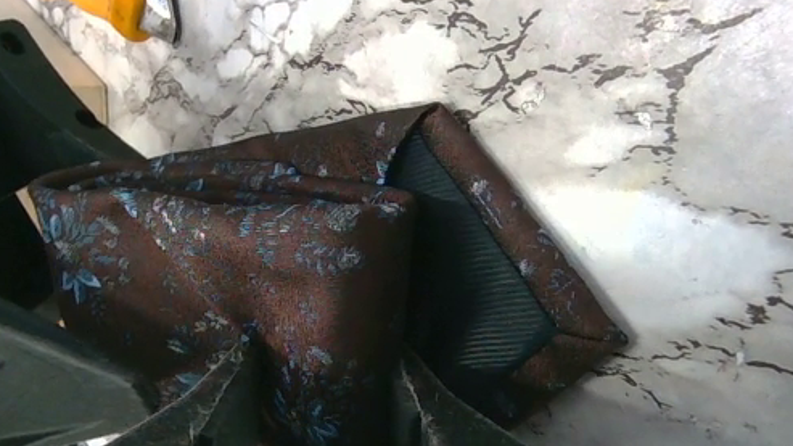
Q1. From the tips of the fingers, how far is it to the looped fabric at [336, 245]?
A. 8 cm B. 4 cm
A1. B. 4 cm

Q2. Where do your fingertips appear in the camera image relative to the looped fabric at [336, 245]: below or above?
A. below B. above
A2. A. below

